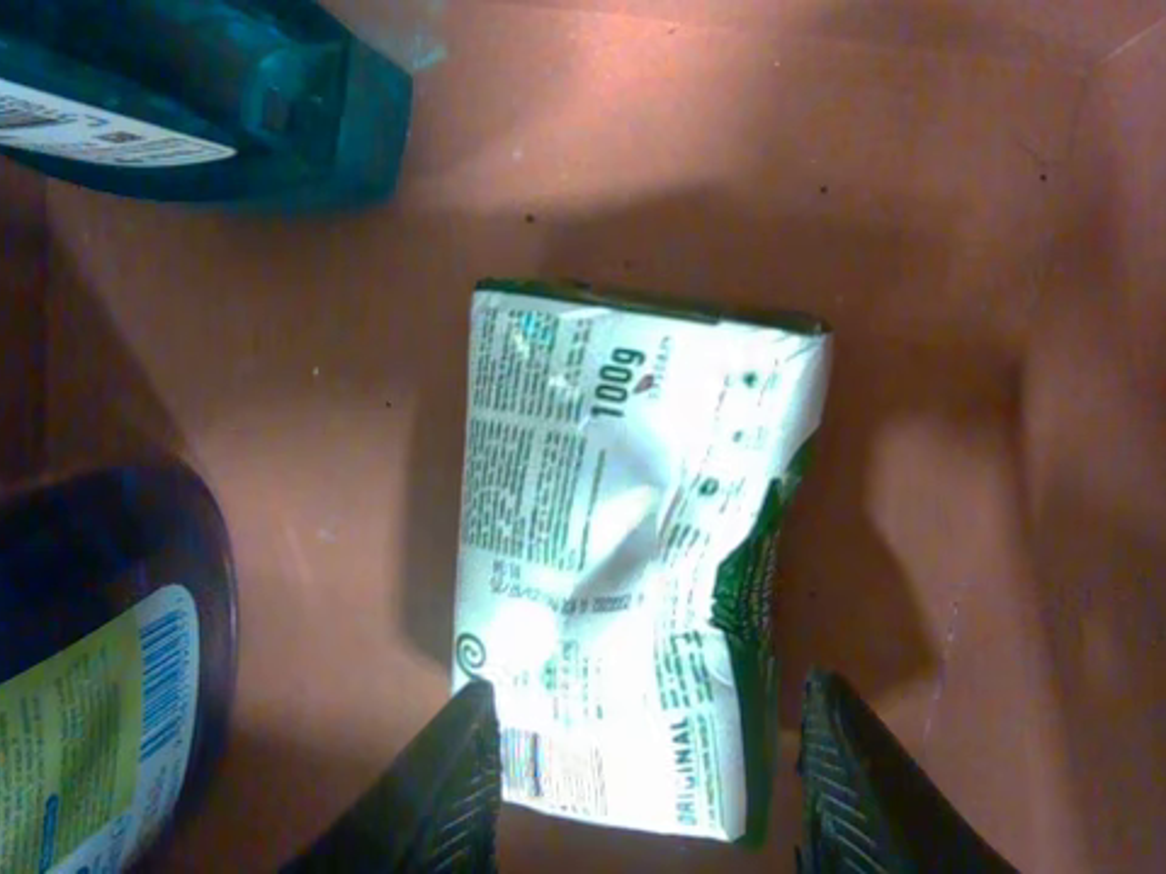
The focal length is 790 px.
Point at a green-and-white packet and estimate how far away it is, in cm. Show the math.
Location: (644, 401)
Opposite edges: (585, 820), (654, 305)
Size in the image = sqrt((654 - 585)**2 + (820 - 305)**2) = 520 px
Real size ~ 8.2 cm
Distance from the camera = focal length * real size / size in the image = 790 * 8.2 / 520 = 12.5 cm
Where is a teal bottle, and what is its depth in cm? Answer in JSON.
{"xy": [193, 100], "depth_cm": 9.9}
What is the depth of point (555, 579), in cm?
11.9
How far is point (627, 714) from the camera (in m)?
0.12
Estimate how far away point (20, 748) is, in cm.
11.1
